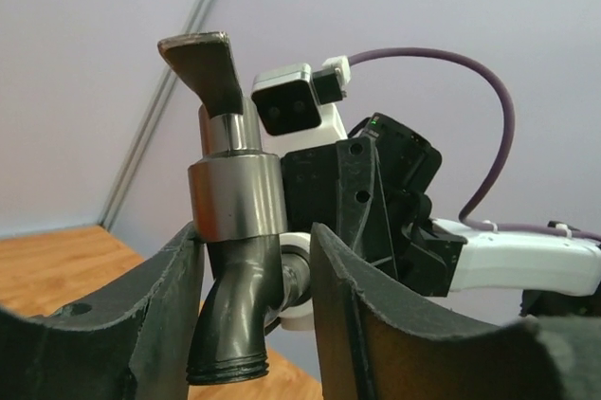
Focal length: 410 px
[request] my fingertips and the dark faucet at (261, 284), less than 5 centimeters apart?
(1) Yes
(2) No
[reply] 1
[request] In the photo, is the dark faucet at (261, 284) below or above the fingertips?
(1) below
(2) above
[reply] 1
